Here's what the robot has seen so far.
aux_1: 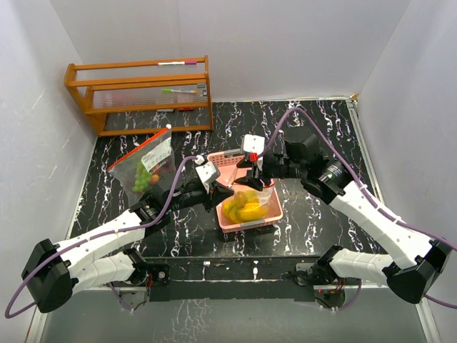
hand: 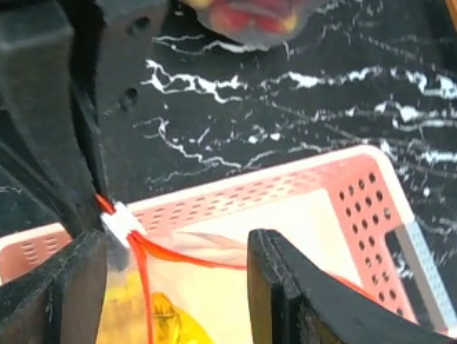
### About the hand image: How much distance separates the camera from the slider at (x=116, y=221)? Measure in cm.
19.6 centimeters.

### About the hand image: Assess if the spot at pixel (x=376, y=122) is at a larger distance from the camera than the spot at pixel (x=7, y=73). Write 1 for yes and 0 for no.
1

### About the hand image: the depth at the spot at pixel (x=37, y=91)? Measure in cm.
15.5 centimeters.

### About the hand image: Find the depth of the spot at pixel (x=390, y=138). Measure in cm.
52.4 centimeters.

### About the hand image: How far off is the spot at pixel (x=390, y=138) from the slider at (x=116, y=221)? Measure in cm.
38.4 centimeters.

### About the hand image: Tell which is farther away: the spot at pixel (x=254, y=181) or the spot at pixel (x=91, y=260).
The spot at pixel (x=254, y=181).

